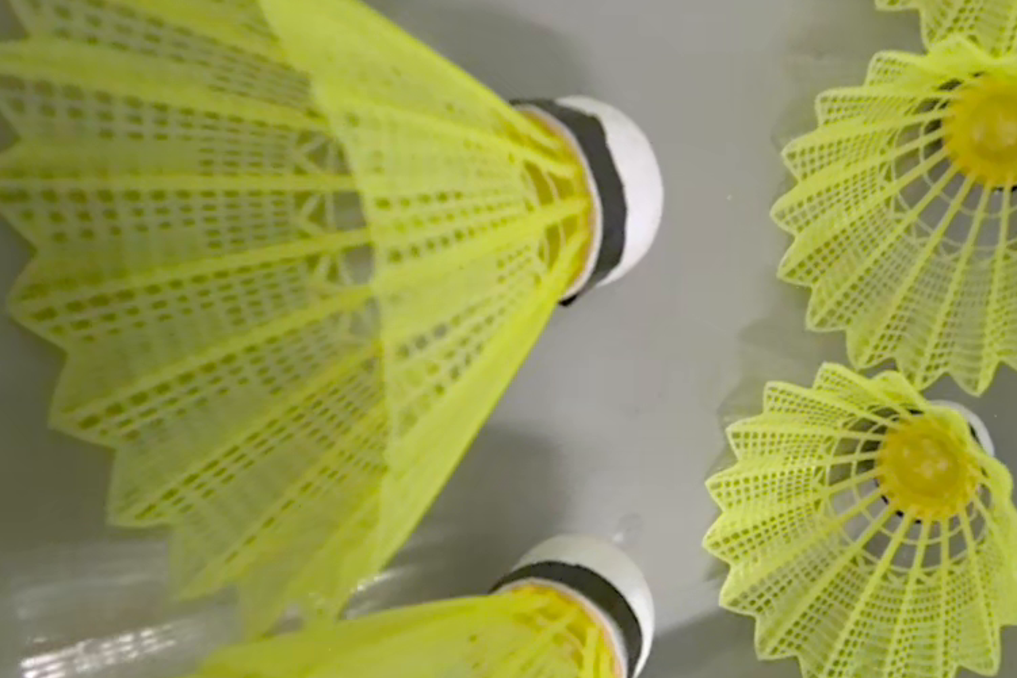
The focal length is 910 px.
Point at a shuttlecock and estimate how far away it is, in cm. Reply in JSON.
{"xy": [870, 540], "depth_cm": 21.3}
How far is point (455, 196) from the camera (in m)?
0.081
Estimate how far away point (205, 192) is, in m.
0.106
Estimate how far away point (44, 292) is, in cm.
10.2
